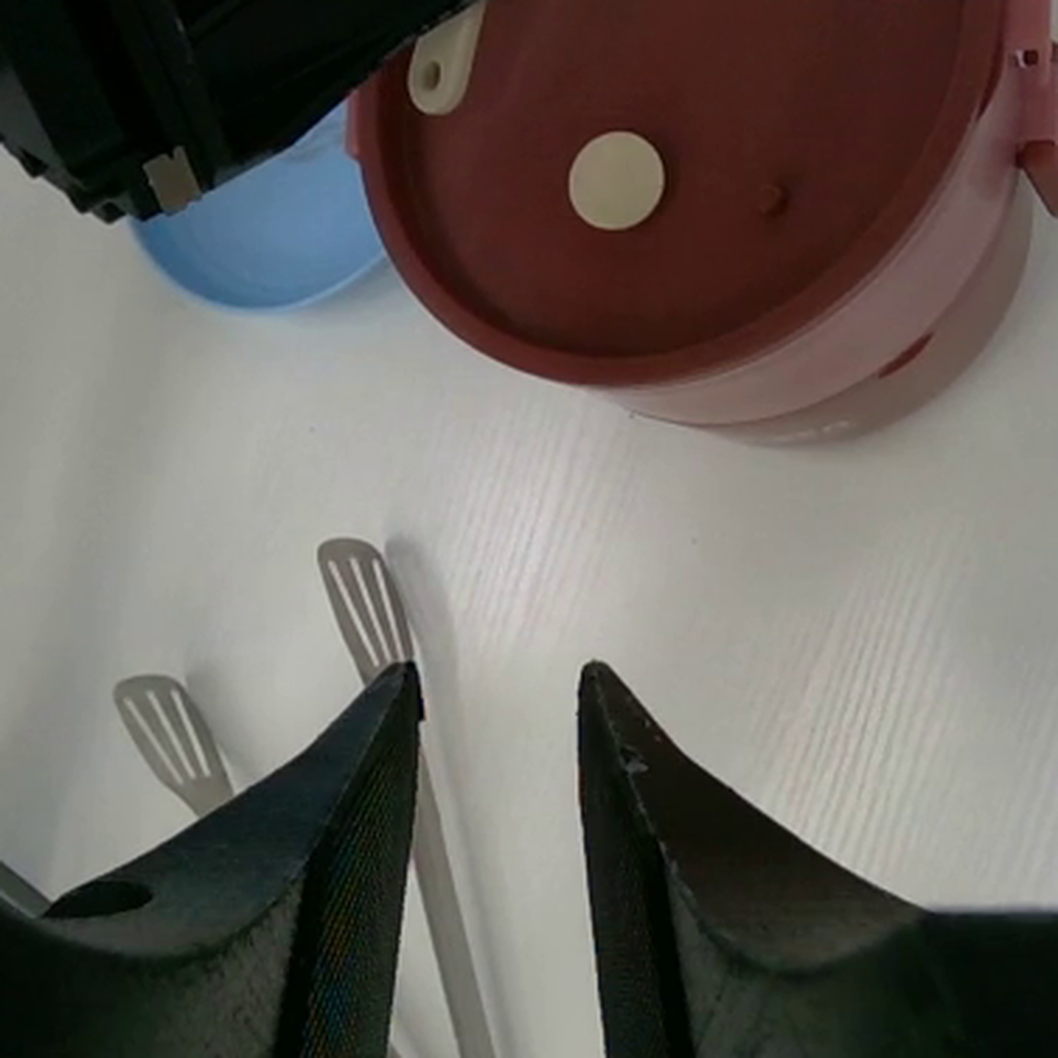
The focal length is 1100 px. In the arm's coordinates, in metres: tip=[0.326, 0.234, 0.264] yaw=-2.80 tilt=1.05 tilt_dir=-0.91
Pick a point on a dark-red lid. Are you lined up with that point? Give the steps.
Dark-red lid: at (778, 12)
Going straight down, the gripper lands at: (845, 653)
Gap right in the picture ~ 0.020 m, ignoring height (the point only appears left of the landing spot because of the viewpoint)
Gap up in the picture ~ 0.136 m
Picture right, in the arm's axes = (cos(yaw), sin(yaw)) = (cos(-2.80), sin(-2.80)) = (-0.942, -0.335)
Picture up, in the arm's axes = (-sin(yaw), cos(yaw)) = (0.335, -0.942)
Move = gap right * picture right + gap up * picture up = 0.020 * (-0.942, -0.335) + 0.136 * (0.335, -0.942) = (0.027, -0.135) m
Goal = tip + move = (0.326, 0.234) + (0.027, -0.135) = (0.353, 0.099) m
Length of the move = sqrt(0.027**2 + (-0.135)**2) = 0.138 m
Lined up (within 0.02 m)? 0.138 >= 0.02, so no
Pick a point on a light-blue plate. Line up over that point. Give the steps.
Light-blue plate: at (284, 237)
Going straight down, the gripper lands at: (845, 653)
Gap right in the picture ~ -0.236 m
Gap up in the picture ~ 0.180 m
Picture right, in the arm's axes = (cos(yaw), sin(yaw)) = (cos(-2.80), sin(-2.80)) = (-0.942, -0.335)
Picture up, in the arm's axes = (-sin(yaw), cos(yaw)) = (0.335, -0.942)
Move = gap right * picture right + gap up * picture up = -0.236 * (-0.942, -0.335) + 0.180 * (0.335, -0.942) = (0.283, -0.090) m
Goal = tip + move = (0.326, 0.234) + (0.283, -0.090) = (0.609, 0.144) m
Length of the move = sqrt(0.283**2 + (-0.090)**2) = 0.297 m
Lined up before the move (within 0.02 m)? 0.297 >= 0.02, so no
